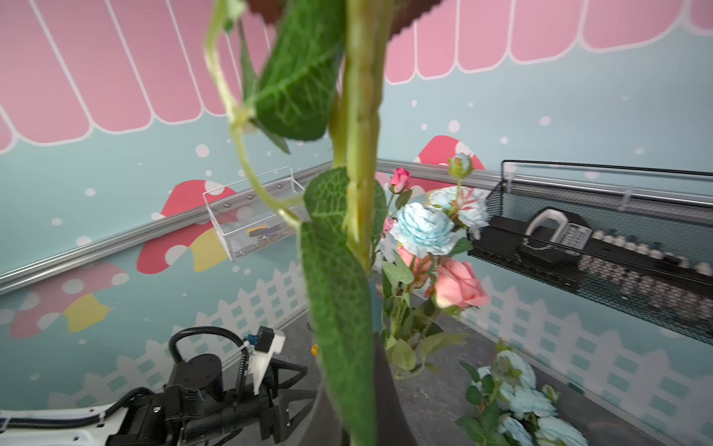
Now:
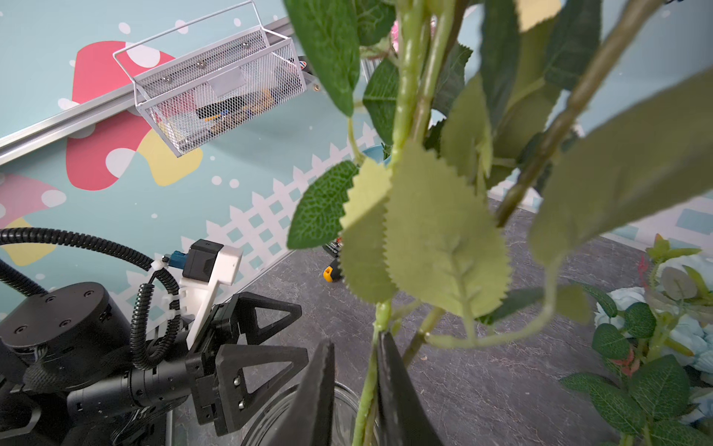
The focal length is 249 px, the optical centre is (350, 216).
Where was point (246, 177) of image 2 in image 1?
[257, 267]
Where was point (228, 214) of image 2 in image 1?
[237, 294]
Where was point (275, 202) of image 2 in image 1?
[272, 286]
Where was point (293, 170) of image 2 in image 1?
[290, 263]
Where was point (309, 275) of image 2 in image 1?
[297, 350]
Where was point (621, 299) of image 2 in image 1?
[481, 372]
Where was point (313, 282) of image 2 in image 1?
[300, 355]
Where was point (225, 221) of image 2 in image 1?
[233, 300]
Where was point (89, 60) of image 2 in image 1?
[181, 191]
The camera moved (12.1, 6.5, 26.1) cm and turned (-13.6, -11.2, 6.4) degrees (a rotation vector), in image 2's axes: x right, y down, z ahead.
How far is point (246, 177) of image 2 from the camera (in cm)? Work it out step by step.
In image 1: (257, 267)
Lens distortion: small
With the camera's turn undone = (257, 267) rotated by (13.6, 11.2, -6.4) degrees = (313, 213)
Parallax in x = 313 - 246 = 67 px
Pixels from centre = 313 - 350 = -37 px
Depth = (focal length * move right - pixels from centre * move ahead) / parallax = (249 * 12.1 - (-37) * 26.1) / 67 = (3012.9 - (-965.7)) / 67 = 3978.6 / 67 = 59.4 cm
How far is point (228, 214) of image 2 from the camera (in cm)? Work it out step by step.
In image 1: (237, 294)
Lens distortion: small
With the camera's turn undone = (237, 294) rotated by (13.6, 11.2, -6.4) degrees = (300, 238)
Parallax in x = 300 - 228 = 72 px
Pixels from centre = 300 - 350 = -50 px
Depth = (focal length * move right - pixels from centre * move ahead) / parallax = (249 * 12.1 - (-50) * 26.1) / 72 = (3012.9 - (-1305)) / 72 = 4317.9 / 72 = 60.0 cm
